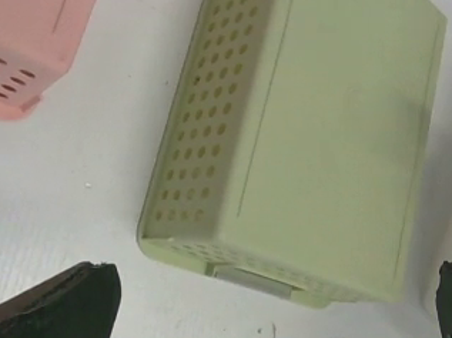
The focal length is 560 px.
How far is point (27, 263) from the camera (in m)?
0.344
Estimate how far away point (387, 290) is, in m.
0.439
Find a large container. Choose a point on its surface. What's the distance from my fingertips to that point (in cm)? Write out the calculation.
Where the fingertips would meet: at (271, 273), depth: about 14.9 cm
Large container: at (285, 184), depth: about 37.3 cm
Ahead = object depth - fingertip depth = 37.3 - 14.9 = 22.4 cm
Right of the fingertips: about 0.9 cm
Down from the fingertips: about -3.2 cm
Straight-line distance = sqrt(ahead^2 + right^2 + down^2) = sqrt(22.4^2 + 0.9^2 + (-3.2)^2) = 22.6 cm
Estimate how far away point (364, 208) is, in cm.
42.4
